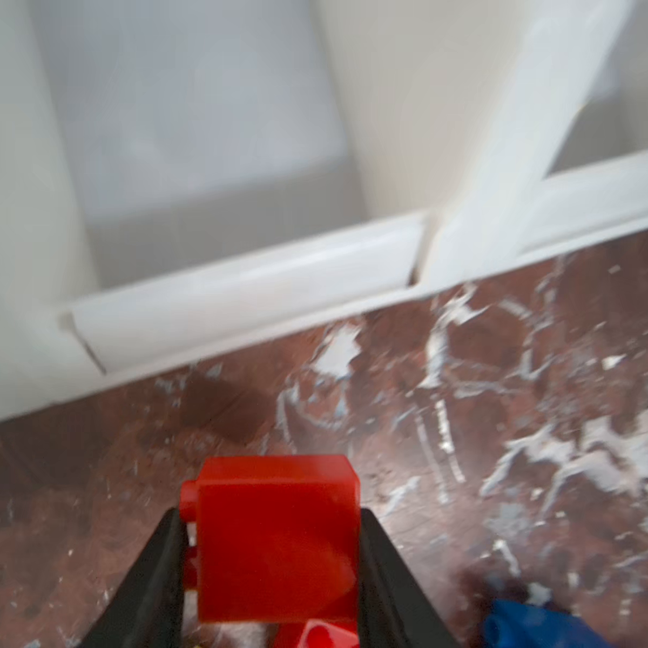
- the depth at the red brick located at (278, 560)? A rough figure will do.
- 85 mm.
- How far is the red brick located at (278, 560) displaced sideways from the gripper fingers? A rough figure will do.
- Right by 2 mm.
